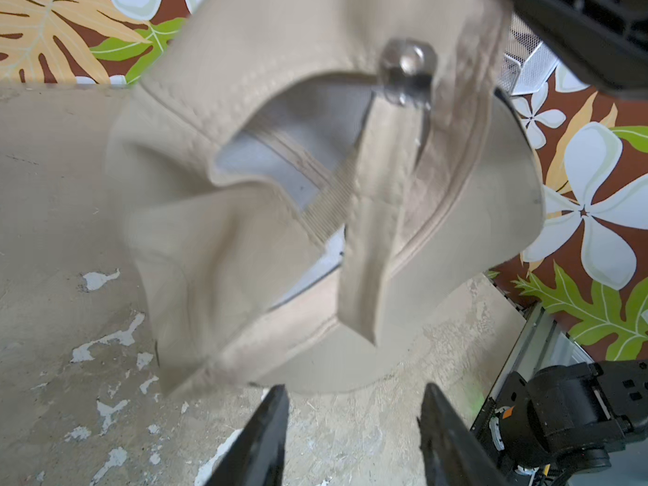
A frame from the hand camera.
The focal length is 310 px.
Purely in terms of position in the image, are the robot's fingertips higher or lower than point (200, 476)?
higher

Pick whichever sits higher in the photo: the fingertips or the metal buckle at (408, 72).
the metal buckle at (408, 72)

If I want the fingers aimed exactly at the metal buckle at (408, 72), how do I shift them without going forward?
1.5 centimetres to the right and 8.4 centimetres up

